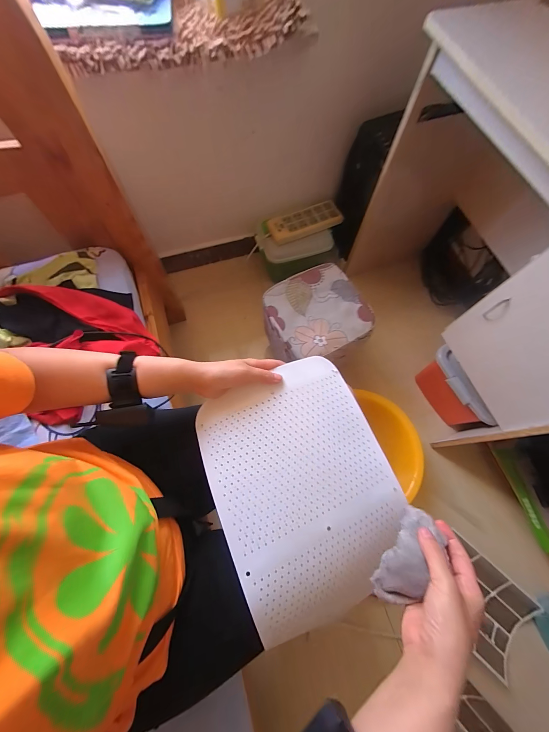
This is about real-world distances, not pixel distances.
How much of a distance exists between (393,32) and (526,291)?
1.175m

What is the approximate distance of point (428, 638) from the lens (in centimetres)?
24.4

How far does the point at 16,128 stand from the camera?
45.9cm

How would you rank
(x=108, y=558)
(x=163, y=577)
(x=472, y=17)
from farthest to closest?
1. (x=472, y=17)
2. (x=163, y=577)
3. (x=108, y=558)

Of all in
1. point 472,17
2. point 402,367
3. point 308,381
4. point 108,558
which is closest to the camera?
point 108,558

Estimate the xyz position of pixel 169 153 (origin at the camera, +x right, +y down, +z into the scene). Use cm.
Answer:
(-28.7, -57.8, 79.1)

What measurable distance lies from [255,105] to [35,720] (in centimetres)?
103.1

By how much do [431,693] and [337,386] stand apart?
0.346 meters

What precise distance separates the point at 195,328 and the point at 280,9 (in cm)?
85.4

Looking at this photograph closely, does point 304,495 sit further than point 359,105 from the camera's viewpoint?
No

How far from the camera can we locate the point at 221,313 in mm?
1163

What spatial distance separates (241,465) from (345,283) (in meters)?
0.634

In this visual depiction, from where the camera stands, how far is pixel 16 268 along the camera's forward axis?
0.658 meters

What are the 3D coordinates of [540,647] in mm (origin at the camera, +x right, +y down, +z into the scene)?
(919, 975, 915)

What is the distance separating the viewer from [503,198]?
2.909ft

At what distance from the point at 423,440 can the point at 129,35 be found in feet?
4.248

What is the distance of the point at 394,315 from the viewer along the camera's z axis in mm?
1178

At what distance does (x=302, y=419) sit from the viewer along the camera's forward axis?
0.429m

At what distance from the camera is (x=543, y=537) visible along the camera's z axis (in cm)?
77.1

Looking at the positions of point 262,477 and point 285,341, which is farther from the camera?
point 285,341

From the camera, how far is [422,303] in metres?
1.121

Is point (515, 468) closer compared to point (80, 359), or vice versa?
point (80, 359)

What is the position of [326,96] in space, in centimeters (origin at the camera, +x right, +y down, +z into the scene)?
(13.9, -71.0, 76.6)
